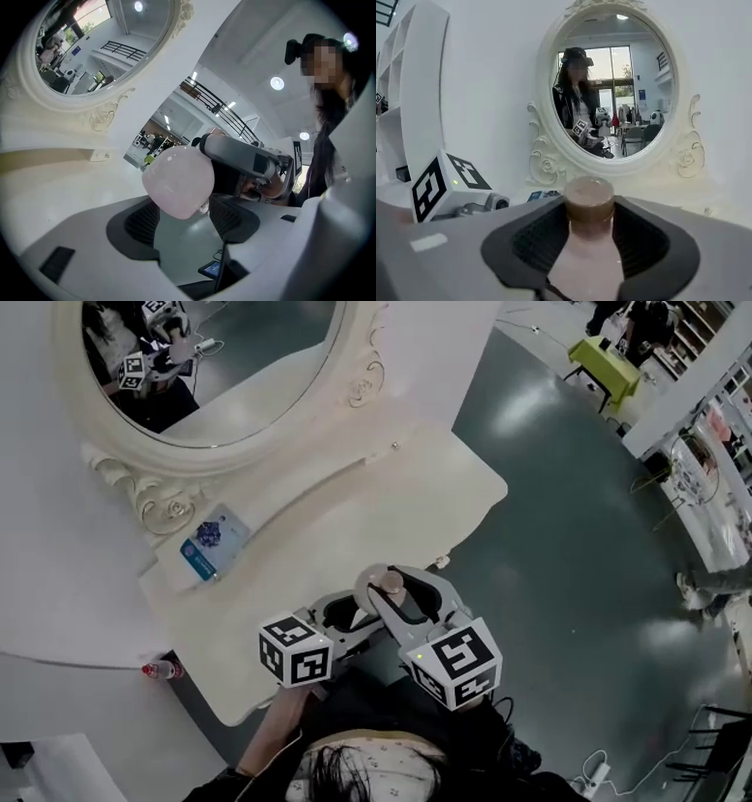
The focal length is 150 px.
### Would you say the surface at (507, 40) or the surface at (480, 163) is farther from the camera?
The surface at (480, 163).

### Camera distance of the surface at (650, 164)? Round it. Say it as you would aloud.
Forty-four centimetres.

### Checking: how far is the surface at (552, 124) from my camera right now? Round it. Say it as you would aloud.
Fifty-one centimetres.

### Estimate the camera's range to the surface at (717, 124). Round it. Say it as you would aloud.
Thirty-four centimetres.

### Which one's further back, the surface at (480, 10) or the surface at (563, 43)?
The surface at (480, 10).

### what is distance between the surface at (717, 124) and the surface at (507, 40)
Round it. Say it as you would aloud.
Ninety-one centimetres.

